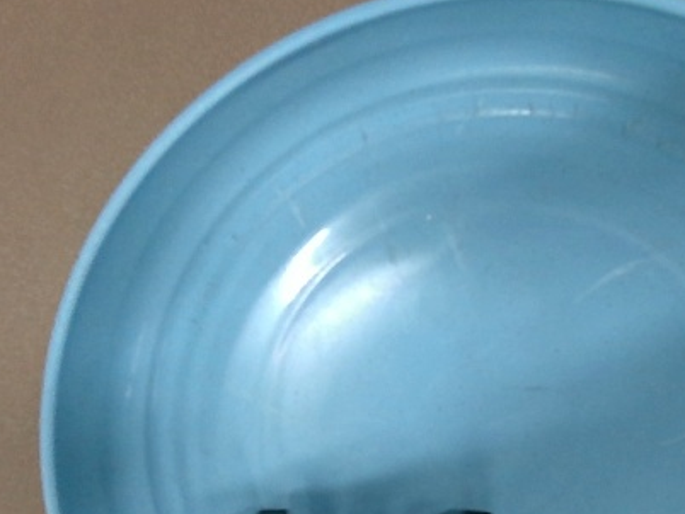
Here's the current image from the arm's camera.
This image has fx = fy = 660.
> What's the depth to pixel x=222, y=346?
157 mm
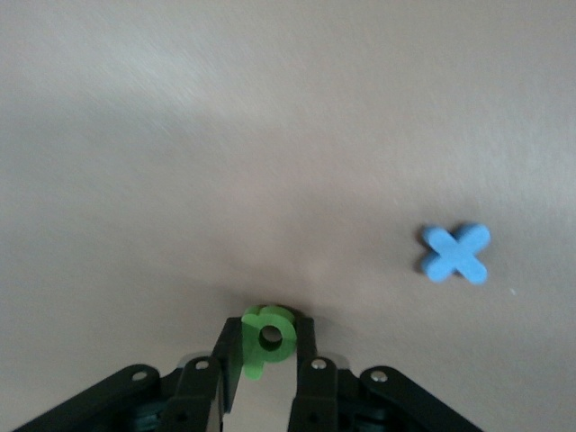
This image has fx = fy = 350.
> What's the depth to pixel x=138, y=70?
149 mm
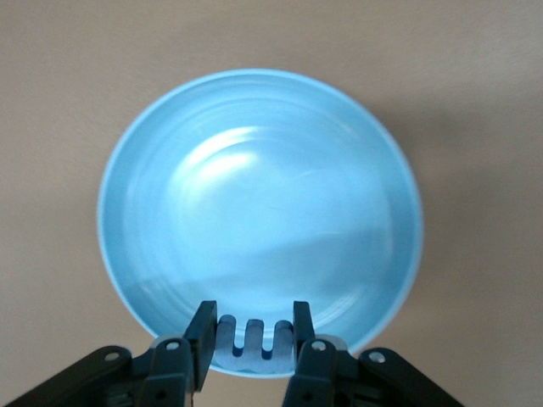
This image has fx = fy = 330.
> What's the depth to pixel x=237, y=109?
202 mm
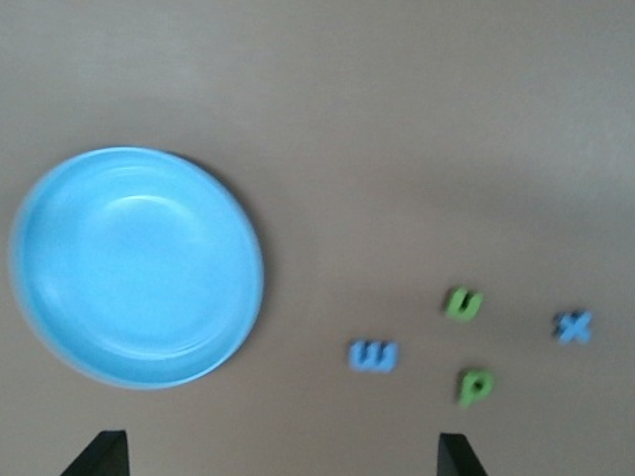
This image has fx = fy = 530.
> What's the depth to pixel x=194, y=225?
425 mm
